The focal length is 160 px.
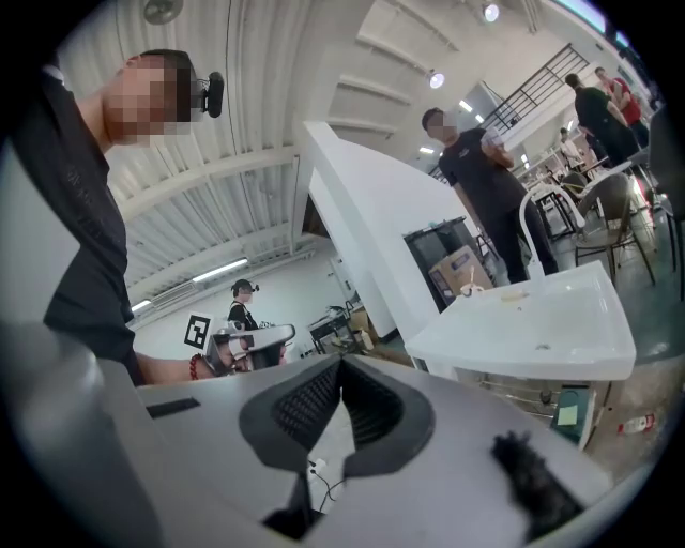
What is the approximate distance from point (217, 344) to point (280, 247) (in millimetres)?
3959

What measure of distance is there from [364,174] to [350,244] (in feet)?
3.258

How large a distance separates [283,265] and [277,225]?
137.1 centimetres

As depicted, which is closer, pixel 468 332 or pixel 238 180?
pixel 468 332

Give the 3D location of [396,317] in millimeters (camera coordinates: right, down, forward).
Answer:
(372, 311, 1098)

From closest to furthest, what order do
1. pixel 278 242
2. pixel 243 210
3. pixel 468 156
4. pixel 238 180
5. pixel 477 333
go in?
pixel 477 333 → pixel 468 156 → pixel 238 180 → pixel 243 210 → pixel 278 242

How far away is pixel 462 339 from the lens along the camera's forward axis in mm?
452

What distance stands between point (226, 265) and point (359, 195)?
120.51 inches

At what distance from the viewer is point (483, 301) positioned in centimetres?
60.6

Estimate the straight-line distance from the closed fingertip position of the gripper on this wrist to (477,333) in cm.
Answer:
57.8

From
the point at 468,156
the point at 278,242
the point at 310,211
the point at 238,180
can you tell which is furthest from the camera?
the point at 278,242

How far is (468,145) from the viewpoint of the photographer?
680 millimetres

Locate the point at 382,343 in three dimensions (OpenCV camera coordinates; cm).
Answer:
(50.3, 90.8, 198.9)

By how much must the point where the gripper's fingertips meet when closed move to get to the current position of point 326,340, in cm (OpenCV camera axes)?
(-29.9, 114.7, 264.4)

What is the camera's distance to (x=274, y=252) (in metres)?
3.891

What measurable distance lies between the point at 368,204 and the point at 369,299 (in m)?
1.253

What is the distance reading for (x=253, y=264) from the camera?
3.934 m

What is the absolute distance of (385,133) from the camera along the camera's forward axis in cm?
515.7

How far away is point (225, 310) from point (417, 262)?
14.583 ft

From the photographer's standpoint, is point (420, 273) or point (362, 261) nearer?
point (420, 273)

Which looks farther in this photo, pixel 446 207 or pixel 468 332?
pixel 446 207

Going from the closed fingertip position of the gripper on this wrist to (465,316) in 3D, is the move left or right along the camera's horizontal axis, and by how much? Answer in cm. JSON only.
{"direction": "right", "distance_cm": 52.6}

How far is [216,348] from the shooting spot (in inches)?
8.07

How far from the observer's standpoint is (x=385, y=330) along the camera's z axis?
2020 mm

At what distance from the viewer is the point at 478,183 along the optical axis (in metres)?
0.759

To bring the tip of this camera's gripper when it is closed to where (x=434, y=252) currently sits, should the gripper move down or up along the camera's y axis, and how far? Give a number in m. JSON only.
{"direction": "up", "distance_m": 0.258}

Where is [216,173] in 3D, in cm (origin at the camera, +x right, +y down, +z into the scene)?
(-127.3, -99.9, 121.4)
